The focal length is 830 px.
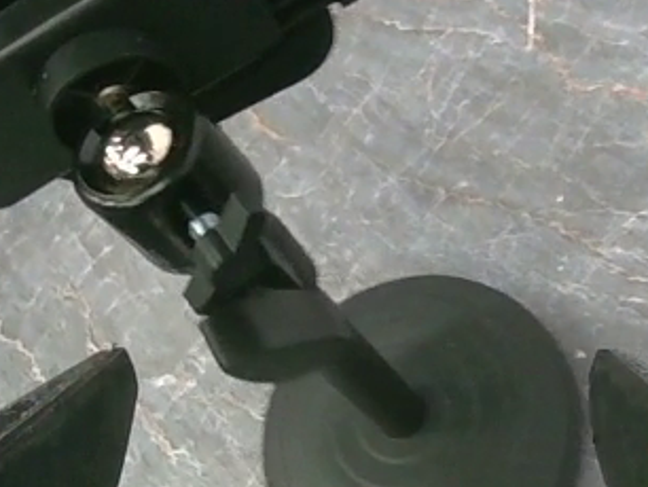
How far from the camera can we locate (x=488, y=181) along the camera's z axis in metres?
0.325

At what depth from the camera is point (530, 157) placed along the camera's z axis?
1.059 ft

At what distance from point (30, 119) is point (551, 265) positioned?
0.199 m

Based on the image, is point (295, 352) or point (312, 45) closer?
point (295, 352)

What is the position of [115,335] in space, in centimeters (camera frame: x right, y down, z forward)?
(-8.9, 4.0, 36.0)

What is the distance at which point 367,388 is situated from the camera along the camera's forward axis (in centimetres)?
23.3

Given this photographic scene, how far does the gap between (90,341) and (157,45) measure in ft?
0.782

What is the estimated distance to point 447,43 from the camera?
36.7cm

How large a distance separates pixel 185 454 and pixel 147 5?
21.3 centimetres

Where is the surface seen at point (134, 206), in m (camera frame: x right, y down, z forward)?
(-0.031, -0.006, 0.140)

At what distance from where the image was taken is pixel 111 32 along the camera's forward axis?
0.486 feet

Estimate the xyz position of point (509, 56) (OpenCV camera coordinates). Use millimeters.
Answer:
(79, -80, 350)

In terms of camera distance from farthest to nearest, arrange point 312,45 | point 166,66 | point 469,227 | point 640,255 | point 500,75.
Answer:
point 500,75 → point 469,227 → point 640,255 → point 312,45 → point 166,66

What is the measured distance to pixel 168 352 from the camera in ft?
1.134

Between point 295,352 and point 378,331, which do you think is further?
point 378,331

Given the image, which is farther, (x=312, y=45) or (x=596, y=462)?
(x=596, y=462)

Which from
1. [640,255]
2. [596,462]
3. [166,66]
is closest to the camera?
[166,66]

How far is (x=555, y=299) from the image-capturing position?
0.291 meters

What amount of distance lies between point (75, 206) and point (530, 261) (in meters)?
0.224

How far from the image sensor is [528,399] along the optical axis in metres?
0.268

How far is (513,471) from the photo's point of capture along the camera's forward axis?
0.260 meters

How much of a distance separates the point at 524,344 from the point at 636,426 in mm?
157
